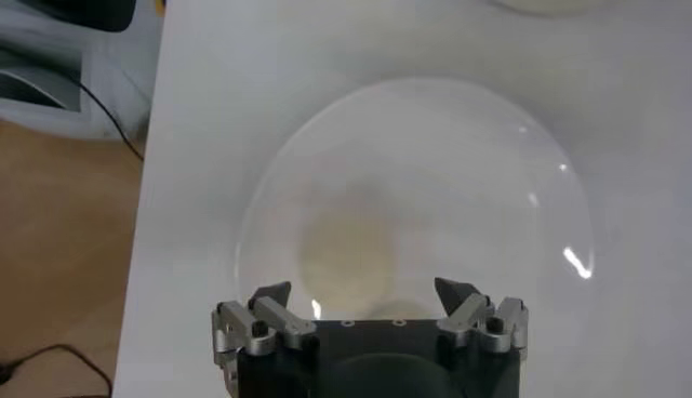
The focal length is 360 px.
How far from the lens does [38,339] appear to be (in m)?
0.951

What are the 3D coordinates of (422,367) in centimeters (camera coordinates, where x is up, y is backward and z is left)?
(-6.1, -13.3, -2.7)

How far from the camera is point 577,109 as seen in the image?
0.330m

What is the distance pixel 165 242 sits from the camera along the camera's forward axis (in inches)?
11.09

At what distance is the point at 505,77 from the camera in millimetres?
316

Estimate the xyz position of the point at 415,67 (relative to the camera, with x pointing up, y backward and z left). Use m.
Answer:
(0.115, -0.303, -0.056)

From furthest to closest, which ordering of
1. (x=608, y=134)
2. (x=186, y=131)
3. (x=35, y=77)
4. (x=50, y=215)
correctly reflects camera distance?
(x=50, y=215), (x=35, y=77), (x=608, y=134), (x=186, y=131)

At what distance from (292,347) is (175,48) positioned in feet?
0.799

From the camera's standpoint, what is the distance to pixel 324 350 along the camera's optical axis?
14.6cm

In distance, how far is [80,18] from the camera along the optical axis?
0.679 metres

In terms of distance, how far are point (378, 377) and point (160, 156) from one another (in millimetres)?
239

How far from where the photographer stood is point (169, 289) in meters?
0.285

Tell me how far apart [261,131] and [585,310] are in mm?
341

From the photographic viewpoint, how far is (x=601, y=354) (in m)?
0.355

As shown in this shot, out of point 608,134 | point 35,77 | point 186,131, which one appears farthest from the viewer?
point 35,77

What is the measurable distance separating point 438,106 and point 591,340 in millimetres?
277

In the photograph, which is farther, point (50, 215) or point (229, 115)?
point (50, 215)

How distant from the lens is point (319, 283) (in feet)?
0.984

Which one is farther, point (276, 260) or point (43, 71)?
point (43, 71)

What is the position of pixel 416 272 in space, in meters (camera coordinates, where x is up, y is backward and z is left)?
(-0.060, -0.313, -0.058)

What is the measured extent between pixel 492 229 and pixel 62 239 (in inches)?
42.66

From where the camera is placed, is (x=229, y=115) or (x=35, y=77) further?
(x=35, y=77)

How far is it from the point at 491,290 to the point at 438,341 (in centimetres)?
19.4
